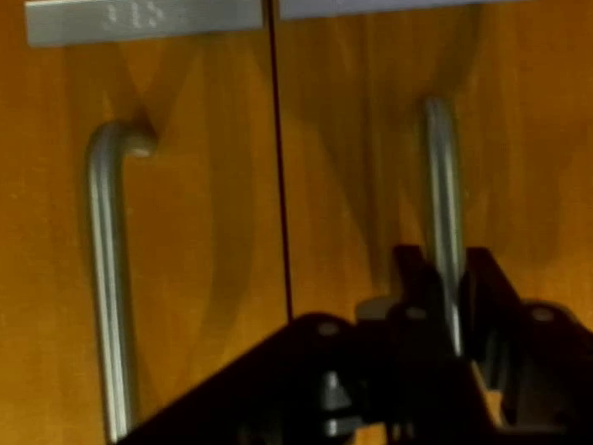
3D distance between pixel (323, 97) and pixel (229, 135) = 3.2 centimeters
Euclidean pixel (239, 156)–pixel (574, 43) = 10.5 centimeters
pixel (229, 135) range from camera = 19.3 centimeters
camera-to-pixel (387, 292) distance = 18.5 centimeters
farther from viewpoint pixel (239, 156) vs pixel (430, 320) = Pixel (239, 156)
